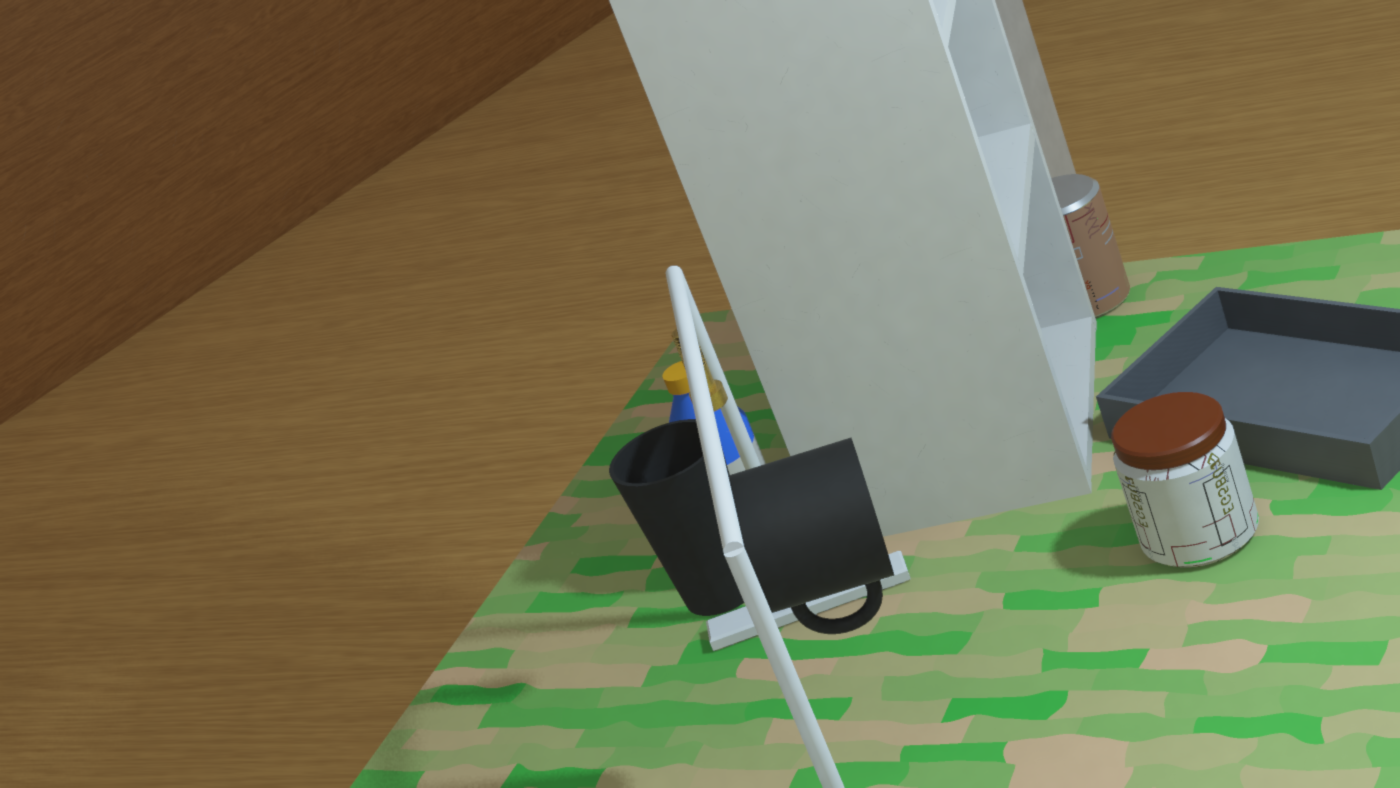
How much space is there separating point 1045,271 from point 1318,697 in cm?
57.8

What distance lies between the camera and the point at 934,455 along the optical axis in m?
1.780

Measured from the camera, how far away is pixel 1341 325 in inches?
71.40

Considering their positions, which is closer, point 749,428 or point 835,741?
point 835,741

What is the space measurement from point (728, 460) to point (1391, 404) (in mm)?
498

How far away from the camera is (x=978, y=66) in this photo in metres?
1.880

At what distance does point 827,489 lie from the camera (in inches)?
53.96

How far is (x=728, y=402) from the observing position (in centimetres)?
168.8

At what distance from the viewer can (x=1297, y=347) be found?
1.843 metres

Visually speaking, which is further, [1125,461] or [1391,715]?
[1125,461]

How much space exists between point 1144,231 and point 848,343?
181.6 cm

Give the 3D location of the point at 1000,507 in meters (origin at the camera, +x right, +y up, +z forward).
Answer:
(0.233, -0.088, 1.795)

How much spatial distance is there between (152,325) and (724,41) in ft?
10.439

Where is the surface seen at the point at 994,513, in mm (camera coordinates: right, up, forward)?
(228, -93, 1798)

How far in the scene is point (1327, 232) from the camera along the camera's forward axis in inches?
128.40

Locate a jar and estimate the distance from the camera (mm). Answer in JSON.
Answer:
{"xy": [1184, 479], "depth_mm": 1604}

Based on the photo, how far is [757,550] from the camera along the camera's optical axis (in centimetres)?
136.8

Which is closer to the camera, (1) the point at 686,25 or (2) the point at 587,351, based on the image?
(1) the point at 686,25

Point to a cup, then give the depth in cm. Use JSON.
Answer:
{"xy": [678, 513], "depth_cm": 147.9}
